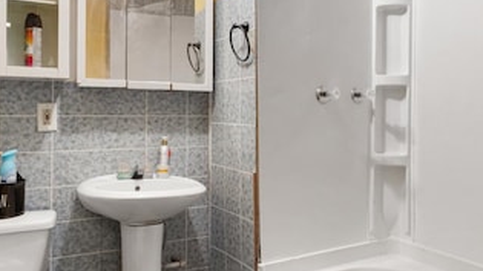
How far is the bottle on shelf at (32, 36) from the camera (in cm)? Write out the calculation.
Endpoints: (33, 12), (33, 67)
True span ≈ 22.8 cm
Span in pixels = 67 - 12 = 55 px
Focal length ≈ 460 px
Distance = focal length * true span / span in pixels = 460 * 22.8 / 55 = 190.7 cm
